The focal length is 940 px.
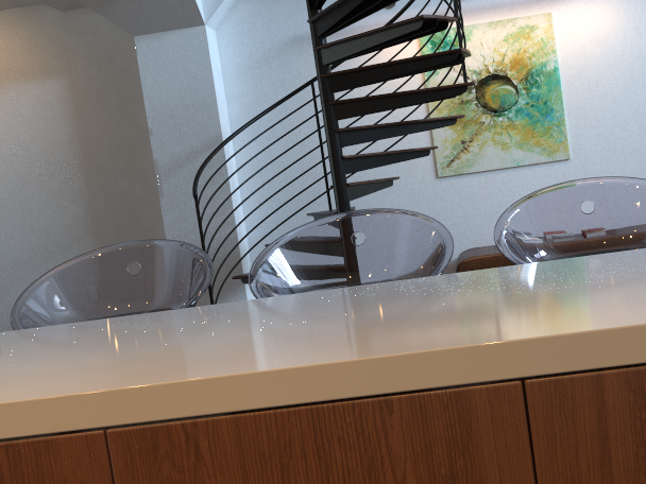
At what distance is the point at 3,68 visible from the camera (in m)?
8.33

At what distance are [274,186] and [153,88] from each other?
1263mm

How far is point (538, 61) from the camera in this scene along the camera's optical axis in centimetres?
759

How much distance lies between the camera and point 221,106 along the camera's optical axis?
787 centimetres

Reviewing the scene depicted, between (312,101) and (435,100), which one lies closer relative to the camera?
(435,100)

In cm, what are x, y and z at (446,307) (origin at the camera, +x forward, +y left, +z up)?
(157, -21, -11)

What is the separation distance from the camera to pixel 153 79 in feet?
25.6

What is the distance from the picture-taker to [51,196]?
835 centimetres

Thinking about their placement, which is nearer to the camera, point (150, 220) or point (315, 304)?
point (315, 304)

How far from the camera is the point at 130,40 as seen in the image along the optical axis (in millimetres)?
8128

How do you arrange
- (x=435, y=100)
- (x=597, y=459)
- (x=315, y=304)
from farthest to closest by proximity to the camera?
1. (x=435, y=100)
2. (x=315, y=304)
3. (x=597, y=459)

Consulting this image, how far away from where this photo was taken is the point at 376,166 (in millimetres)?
6662

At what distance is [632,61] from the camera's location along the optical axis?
7479 mm

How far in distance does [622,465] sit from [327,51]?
5.38 m

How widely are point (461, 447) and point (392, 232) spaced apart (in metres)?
1.39

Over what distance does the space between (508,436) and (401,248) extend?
1.37 m

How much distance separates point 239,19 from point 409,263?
5851 mm

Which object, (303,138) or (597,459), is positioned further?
(303,138)

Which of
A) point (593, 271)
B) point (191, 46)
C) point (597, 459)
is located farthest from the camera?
point (191, 46)

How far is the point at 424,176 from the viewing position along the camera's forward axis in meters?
7.82

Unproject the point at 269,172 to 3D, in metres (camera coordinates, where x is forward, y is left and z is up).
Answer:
(8.03, 0.45, 0.59)

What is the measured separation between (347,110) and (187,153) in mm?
1919

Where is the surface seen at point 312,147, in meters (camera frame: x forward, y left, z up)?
(7.95, 0.08, 0.80)
